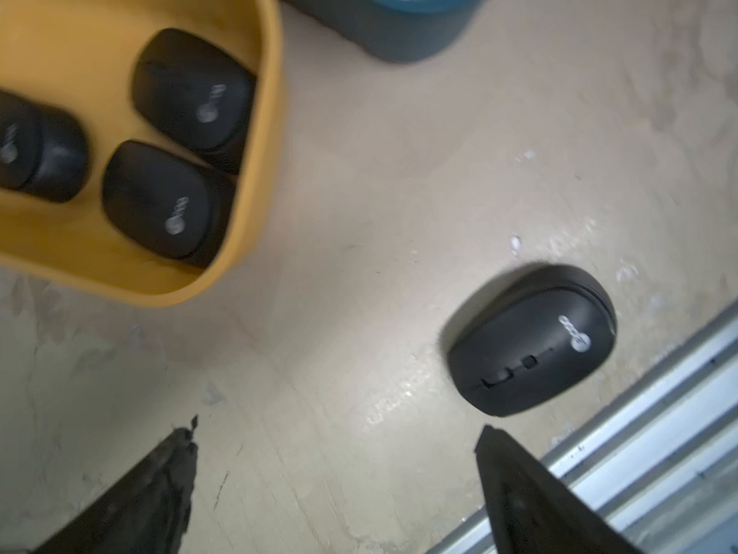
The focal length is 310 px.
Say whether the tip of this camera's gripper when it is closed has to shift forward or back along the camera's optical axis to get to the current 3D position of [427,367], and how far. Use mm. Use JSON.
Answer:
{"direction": "forward", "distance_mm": 112}

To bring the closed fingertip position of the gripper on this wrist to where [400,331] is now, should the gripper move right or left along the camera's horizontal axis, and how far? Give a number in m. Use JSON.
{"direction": "right", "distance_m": 0.027}

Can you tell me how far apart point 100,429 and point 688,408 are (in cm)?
39.5

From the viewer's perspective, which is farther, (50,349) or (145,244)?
(50,349)

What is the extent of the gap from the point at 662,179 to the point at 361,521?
0.911ft

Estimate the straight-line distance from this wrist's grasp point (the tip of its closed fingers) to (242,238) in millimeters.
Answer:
96

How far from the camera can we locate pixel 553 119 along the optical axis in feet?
0.627

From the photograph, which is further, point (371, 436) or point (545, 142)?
point (371, 436)

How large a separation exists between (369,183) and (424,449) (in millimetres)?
169

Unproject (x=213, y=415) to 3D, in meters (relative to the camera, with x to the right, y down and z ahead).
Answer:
(-0.110, 0.091, 0.213)

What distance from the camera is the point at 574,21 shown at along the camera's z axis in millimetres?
185

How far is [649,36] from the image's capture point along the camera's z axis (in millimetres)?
186

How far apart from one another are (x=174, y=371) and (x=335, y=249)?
140 millimetres

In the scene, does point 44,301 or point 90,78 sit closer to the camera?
point 90,78

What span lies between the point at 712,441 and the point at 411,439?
18.2 cm

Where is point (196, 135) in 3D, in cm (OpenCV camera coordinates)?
(-9.6, -7.4, 16.4)

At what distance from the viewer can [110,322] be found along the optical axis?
20.7cm

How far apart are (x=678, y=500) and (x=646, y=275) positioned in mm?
137

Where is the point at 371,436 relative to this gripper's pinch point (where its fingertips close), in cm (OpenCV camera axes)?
(0.8, 5.3, 11.7)

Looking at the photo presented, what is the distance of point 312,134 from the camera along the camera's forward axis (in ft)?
0.631

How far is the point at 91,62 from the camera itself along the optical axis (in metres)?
0.185

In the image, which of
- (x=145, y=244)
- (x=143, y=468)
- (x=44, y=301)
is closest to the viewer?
(x=143, y=468)

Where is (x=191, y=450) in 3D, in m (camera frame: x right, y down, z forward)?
(-0.055, 0.050, 0.092)

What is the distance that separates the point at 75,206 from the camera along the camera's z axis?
0.194 meters

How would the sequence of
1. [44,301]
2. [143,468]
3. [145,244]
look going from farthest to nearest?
[44,301] > [145,244] > [143,468]

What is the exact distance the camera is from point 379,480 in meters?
0.217

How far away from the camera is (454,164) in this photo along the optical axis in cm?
19.4
